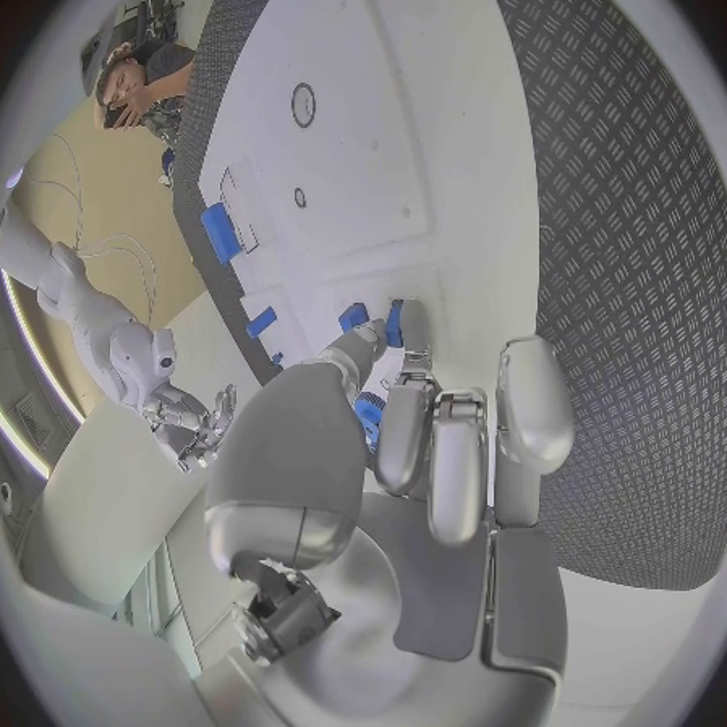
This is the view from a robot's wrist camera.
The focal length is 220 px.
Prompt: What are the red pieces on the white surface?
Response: They're blue, not red; they look like small blocks.

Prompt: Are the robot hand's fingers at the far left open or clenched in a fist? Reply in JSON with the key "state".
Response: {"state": "open"}

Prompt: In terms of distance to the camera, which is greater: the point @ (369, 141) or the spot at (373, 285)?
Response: the spot at (373, 285)

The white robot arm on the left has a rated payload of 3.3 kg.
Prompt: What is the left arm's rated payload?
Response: 3.3 kg

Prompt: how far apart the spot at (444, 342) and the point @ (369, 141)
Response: 9.8 cm

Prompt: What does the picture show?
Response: A wide-angle wrist view of a silver-grey robotic hand reaching over a white surface with blue pieces, with another robot hand and a person in the background.

